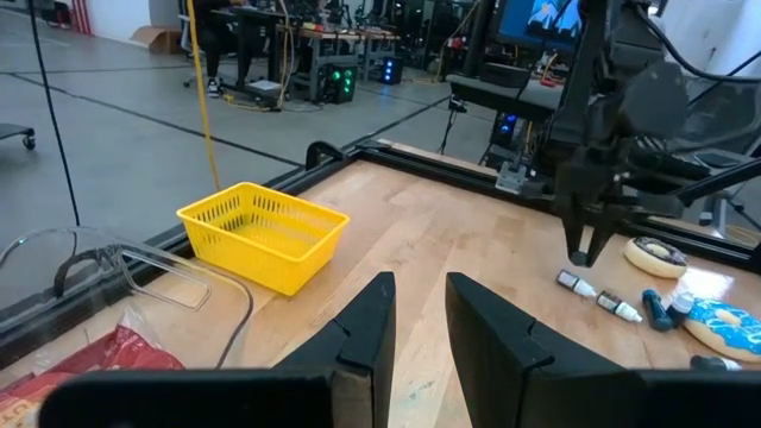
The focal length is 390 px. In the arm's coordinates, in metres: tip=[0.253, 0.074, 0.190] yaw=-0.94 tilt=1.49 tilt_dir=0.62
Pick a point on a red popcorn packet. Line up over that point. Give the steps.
Red popcorn packet: at (127, 350)
Spot straight below the gripper: below the image
Error right in the image ≈ -0.161 m
Error up in the image ≈ 0.102 m
Image right, in the arm's axes = (cos(yaw), sin(yaw)) = (cos(-0.94), sin(-0.94)) = (0.590, -0.808)
Image up, in the arm's axes = (-sin(yaw), cos(yaw)) = (0.808, 0.590)
Move = error right × image right + error up × image up = -0.161 × (0.590, -0.808) + 0.102 × (0.808, 0.590) = (-0.013, 0.190) m
Goal = tip + move = (0.253, 0.074) + (-0.013, 0.190) = (0.240, 0.264) m
Distance to move = √((-0.013)² + 0.190²) = 0.190 m
Already lined up (within 0.02 m)? 0.190 ≥ 0.02, so no
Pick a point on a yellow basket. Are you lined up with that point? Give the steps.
Yellow basket: at (257, 218)
Spot straight below the gripper: below the image
Error right in the image ≈ -0.150 m
Error up in the image ≈ 0.354 m
Image right, in the arm's axes = (cos(yaw), sin(yaw)) = (cos(-0.94), sin(-0.94)) = (0.590, -0.808)
Image up, in the arm's axes = (-sin(yaw), cos(yaw)) = (0.808, 0.590)
Move = error right × image right + error up × image up = -0.150 × (0.590, -0.808) + 0.354 × (0.808, 0.590) = (0.198, 0.330) m
Goal = tip + move = (0.253, 0.074) + (0.198, 0.330) = (0.451, 0.404) m
Distance to move = √(0.198² + 0.330²) = 0.385 m
Lined up (within 0.02 m)? 0.385 ≥ 0.02, so no
